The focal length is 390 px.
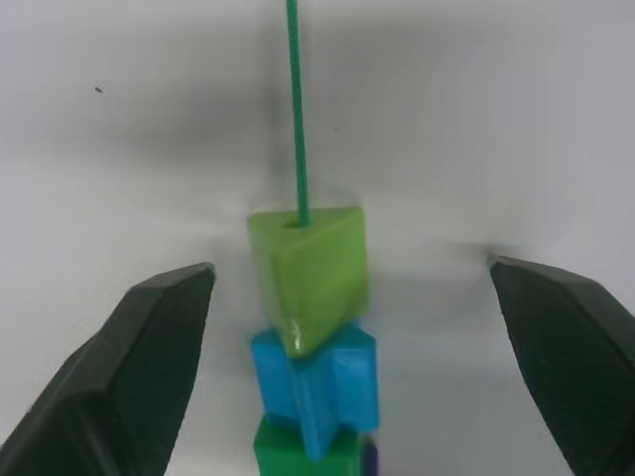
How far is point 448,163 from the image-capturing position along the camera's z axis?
9.7cm

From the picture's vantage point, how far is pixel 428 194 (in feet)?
0.33

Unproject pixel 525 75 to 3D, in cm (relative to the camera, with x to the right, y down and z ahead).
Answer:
(4.8, -3.7, 8.8)

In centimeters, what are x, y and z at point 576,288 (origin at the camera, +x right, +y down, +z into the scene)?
(4.7, 0.9, 7.0)

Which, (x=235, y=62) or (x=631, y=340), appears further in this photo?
(x=235, y=62)

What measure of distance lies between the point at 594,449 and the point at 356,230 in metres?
0.06

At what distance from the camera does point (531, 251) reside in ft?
0.33

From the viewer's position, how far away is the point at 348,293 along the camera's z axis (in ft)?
0.32

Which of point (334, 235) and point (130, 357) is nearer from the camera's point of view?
point (130, 357)

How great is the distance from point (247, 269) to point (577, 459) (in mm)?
85

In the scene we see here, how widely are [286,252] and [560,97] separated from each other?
0.237 feet

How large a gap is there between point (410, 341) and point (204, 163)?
7.6 cm

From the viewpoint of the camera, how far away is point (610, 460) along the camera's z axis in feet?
0.20

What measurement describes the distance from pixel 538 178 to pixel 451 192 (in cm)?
2.1

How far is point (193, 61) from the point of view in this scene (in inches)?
3.75

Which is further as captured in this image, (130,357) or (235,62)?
(235,62)

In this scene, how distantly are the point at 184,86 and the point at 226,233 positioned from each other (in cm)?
4.0

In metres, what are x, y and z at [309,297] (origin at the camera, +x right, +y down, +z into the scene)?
(-0.002, 0.014, 0.089)

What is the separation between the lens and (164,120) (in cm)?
10.2

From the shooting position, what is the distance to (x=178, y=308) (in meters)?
0.08

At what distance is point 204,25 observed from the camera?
92 millimetres
